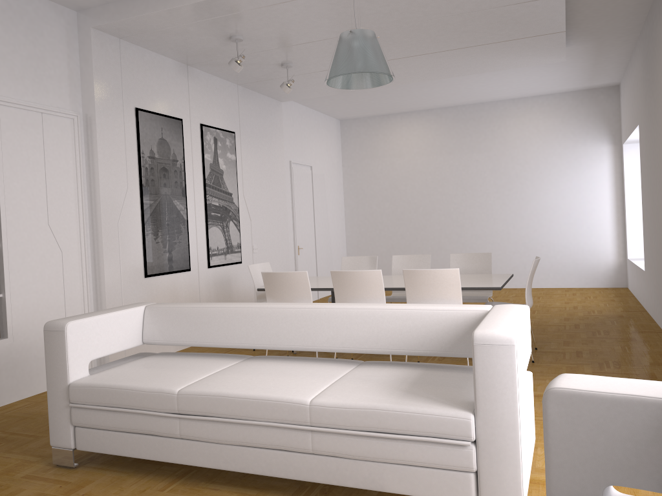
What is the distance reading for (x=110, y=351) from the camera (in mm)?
3543

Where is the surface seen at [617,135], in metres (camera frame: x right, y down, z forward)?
(4.95, -1.73, 9.92)

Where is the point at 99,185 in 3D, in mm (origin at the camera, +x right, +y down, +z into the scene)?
(-2211, -481, 5468)

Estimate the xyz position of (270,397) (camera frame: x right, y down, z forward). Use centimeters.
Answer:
(-29, 77, 274)

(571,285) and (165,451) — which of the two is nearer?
(165,451)

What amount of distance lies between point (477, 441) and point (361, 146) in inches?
382

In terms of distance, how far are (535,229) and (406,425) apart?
28.7ft

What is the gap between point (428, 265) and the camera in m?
6.77

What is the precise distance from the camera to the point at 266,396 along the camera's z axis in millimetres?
2753

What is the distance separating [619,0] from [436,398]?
5238mm

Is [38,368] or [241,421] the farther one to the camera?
[38,368]

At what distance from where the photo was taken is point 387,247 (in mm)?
11566

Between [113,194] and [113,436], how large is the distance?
10.1ft

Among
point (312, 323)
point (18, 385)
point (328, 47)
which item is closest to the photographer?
point (312, 323)

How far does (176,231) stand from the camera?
21.3ft

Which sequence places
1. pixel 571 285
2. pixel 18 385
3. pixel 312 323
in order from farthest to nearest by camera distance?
pixel 571 285 → pixel 18 385 → pixel 312 323

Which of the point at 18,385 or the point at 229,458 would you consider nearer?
the point at 229,458

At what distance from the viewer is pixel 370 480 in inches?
101

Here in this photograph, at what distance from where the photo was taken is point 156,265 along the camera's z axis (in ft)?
20.2

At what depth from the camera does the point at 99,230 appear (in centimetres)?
549

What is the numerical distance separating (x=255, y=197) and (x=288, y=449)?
5.77m

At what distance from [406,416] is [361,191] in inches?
371

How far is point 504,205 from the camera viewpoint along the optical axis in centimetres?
1067
